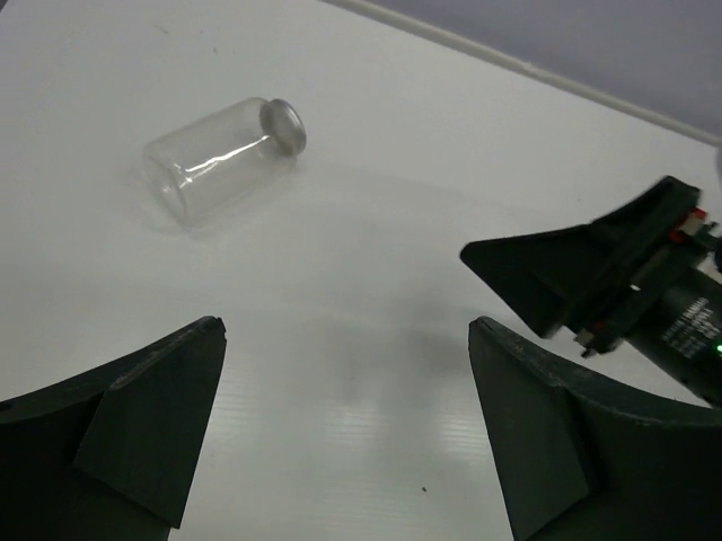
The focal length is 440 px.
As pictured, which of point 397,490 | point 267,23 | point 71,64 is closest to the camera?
point 397,490

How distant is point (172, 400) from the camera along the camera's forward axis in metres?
0.110

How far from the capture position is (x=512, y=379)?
11.0cm

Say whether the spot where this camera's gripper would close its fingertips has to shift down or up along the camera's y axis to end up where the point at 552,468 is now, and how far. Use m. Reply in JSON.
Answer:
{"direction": "down", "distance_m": 0.022}

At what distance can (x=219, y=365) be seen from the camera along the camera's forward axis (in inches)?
5.80

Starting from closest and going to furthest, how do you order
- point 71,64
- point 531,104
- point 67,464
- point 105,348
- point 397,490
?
point 67,464 → point 105,348 → point 397,490 → point 71,64 → point 531,104

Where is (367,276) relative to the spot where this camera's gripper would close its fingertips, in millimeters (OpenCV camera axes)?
(9, -16, 265)

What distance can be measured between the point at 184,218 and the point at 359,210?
163 millimetres

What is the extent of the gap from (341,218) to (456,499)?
26.9 centimetres

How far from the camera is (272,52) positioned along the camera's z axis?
1.592ft

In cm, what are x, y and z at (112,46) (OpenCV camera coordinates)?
(-24.4, -22.3, 42.3)

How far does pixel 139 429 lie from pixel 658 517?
96 millimetres

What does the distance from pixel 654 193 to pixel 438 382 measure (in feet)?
0.796

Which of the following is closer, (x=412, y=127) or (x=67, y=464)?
(x=67, y=464)

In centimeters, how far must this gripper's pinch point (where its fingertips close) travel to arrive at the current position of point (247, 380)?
22.5

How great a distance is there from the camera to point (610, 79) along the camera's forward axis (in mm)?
666

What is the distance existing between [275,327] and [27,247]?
0.197 m

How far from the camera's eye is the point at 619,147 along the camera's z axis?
2.053ft

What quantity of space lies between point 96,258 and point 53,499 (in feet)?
1.060

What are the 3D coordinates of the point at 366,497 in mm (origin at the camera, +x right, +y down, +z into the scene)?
(1, 172, 341)

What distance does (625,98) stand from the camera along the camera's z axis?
691mm

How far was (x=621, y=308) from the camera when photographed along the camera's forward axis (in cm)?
23.3

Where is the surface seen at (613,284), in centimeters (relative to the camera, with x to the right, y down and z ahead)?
(13.0, 0.4, 22.8)

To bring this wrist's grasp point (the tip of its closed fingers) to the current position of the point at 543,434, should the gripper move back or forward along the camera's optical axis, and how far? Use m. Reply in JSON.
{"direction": "back", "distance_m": 0.058}

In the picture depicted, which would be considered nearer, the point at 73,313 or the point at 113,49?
the point at 73,313

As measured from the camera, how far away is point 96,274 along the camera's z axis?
34.0 cm
